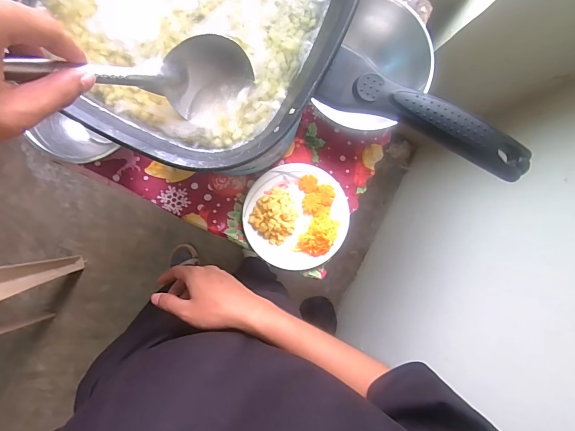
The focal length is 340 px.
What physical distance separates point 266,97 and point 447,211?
2.441 ft

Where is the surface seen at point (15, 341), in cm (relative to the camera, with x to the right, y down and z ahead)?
(-103.0, 48.0, 130.5)

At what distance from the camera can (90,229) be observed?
1.335 metres

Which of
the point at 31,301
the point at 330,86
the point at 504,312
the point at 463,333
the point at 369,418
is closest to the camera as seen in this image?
the point at 369,418

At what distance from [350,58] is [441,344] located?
0.662m

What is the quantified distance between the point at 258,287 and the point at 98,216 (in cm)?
68.0

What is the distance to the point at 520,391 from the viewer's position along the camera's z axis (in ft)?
1.706

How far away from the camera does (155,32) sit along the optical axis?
0.305m

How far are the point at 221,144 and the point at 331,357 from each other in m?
0.254

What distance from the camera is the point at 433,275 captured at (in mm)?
845

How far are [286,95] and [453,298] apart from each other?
2.097 ft

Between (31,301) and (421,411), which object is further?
(31,301)

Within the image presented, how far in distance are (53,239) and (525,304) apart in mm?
1521

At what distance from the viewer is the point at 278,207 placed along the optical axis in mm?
659

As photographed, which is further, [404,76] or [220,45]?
[404,76]

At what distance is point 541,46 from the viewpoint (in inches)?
28.58

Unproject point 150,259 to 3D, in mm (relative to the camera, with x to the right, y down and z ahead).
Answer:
(-539, 172, 1340)

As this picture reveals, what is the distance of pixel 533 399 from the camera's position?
494 mm

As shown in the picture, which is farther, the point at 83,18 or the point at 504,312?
the point at 504,312

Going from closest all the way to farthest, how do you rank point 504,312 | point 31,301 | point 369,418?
point 369,418, point 504,312, point 31,301

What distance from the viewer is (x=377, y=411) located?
0.902ft

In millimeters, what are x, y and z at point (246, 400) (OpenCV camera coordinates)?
(-33, 150, 273)

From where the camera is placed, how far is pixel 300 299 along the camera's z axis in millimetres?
1380
